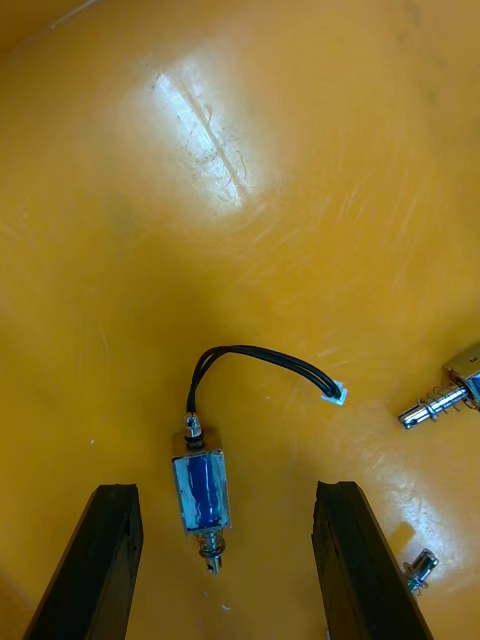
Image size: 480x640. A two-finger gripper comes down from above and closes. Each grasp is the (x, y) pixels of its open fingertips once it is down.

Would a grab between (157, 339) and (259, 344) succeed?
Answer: No

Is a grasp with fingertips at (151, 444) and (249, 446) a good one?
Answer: Yes

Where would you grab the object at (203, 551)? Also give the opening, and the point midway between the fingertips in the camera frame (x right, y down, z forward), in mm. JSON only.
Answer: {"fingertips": [[139, 459], [260, 462]], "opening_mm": 40, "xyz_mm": [-10, 50, 129]}

